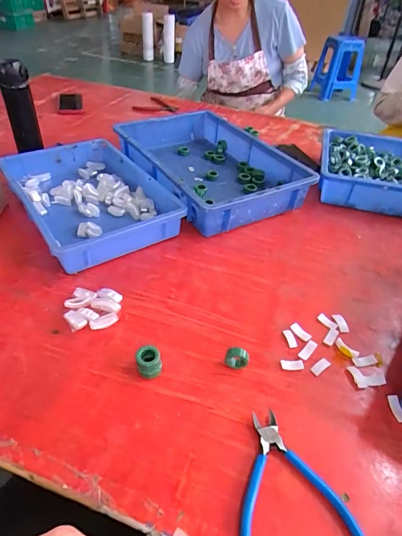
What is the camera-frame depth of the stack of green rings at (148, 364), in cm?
46.2
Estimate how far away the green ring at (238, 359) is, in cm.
47.2
